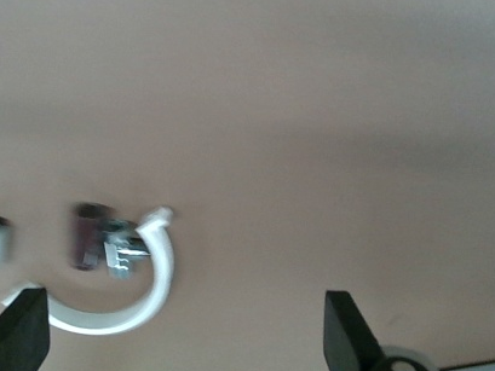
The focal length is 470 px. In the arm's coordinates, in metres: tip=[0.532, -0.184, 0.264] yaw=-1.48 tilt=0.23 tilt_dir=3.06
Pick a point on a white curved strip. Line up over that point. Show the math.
White curved strip: at (162, 280)
Spot straight below the gripper: (215, 115)
Offset right in the image ≈ -0.055 m
Offset up in the image ≈ -0.168 m
Image right, in the arm's axes = (cos(yaw), sin(yaw)) = (cos(-1.48), sin(-1.48)) = (0.091, -0.996)
Image up, in the arm's axes = (-sin(yaw), cos(yaw)) = (0.996, 0.091)
Move = offset right × image right + offset up × image up = -0.055 × (0.091, -0.996) + (-0.168) × (0.996, 0.091) = (-0.172, 0.039) m
Goal = tip + move = (0.532, -0.184) + (-0.172, 0.039) = (0.360, -0.145) m
Distance to move = √((-0.172)² + 0.039²) = 0.176 m
Lined up before moving (within 0.02 m)? 0.176 ≥ 0.02, so no
